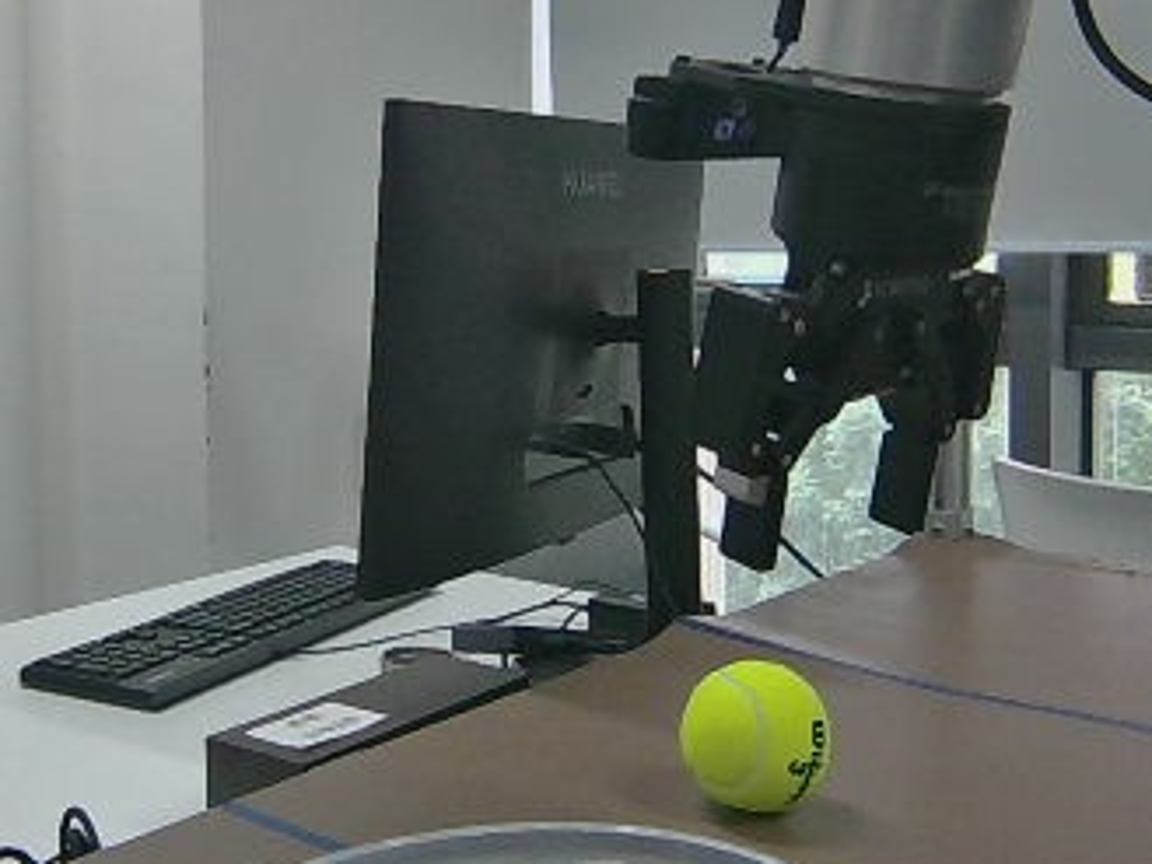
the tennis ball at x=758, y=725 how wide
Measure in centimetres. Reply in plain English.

A gripper closing on the tennis ball at x=758, y=725 needs an opening of about 7 cm.

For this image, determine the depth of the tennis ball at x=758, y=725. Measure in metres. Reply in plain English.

The tennis ball at x=758, y=725 has a depth from the camera of 0.73 m.

